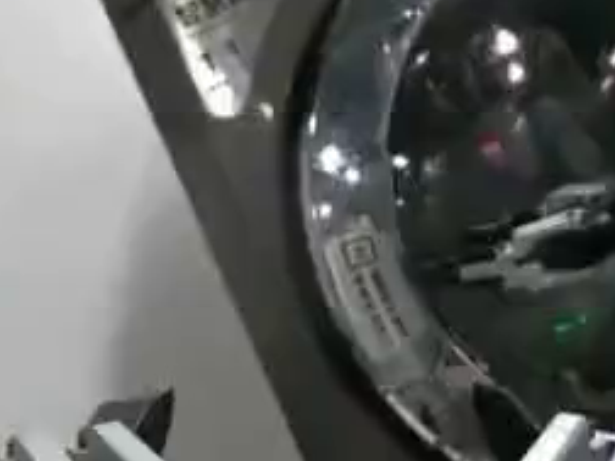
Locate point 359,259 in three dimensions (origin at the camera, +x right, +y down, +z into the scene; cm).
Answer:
(4.2, 2.3, 64.8)

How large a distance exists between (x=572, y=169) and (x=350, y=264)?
8.25 inches

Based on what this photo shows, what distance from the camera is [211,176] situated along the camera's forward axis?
708 mm

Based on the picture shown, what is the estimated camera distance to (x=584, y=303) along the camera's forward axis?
684mm

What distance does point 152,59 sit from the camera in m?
0.717

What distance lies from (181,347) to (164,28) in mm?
706

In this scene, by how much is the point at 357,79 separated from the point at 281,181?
0.354 feet

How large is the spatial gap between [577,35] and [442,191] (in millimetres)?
182

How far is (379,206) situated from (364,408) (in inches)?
6.90

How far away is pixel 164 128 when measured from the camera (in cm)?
72.2

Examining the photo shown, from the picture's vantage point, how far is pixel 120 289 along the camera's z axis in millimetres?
1312

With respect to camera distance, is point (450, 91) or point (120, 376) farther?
point (120, 376)

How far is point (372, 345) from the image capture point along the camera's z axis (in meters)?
0.646

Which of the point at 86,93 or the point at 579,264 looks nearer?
the point at 579,264

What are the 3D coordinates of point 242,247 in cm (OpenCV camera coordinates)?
(-5.6, 1.5, 70.1)

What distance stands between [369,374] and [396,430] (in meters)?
0.055

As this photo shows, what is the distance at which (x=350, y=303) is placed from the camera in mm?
646

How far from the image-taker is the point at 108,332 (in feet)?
4.291

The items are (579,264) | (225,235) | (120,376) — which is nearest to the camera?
(579,264)

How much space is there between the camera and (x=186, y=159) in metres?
0.717

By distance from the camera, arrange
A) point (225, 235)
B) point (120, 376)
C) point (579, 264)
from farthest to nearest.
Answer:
point (120, 376), point (225, 235), point (579, 264)

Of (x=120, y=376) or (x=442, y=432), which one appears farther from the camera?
(x=120, y=376)

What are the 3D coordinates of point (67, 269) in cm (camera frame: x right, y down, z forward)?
(-39.4, 6.4, 131.6)
